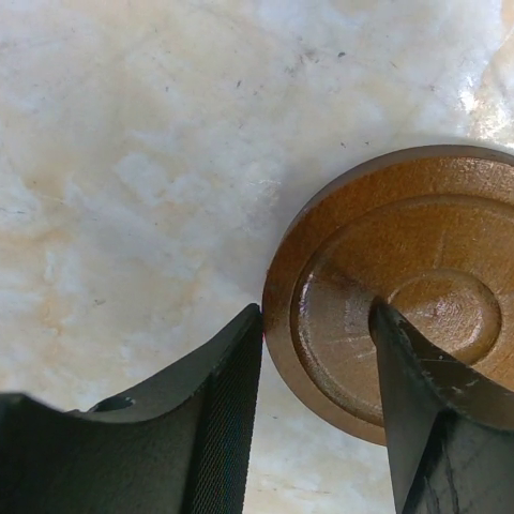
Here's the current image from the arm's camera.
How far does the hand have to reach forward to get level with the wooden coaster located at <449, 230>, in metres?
about 0.008 metres

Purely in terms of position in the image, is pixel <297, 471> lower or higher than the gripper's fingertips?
lower

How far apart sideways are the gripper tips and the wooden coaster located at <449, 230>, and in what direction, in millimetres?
36 millimetres to the right

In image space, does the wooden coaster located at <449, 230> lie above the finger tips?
yes

